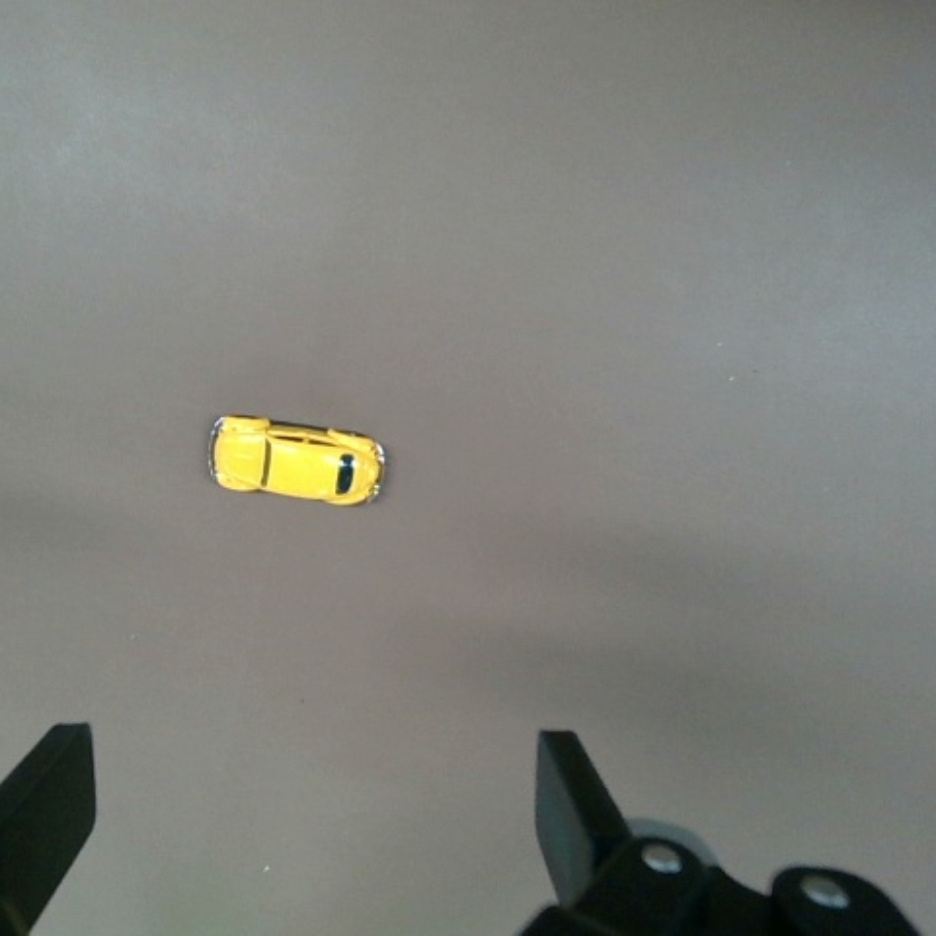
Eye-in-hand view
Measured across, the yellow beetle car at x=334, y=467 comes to 2 inches.
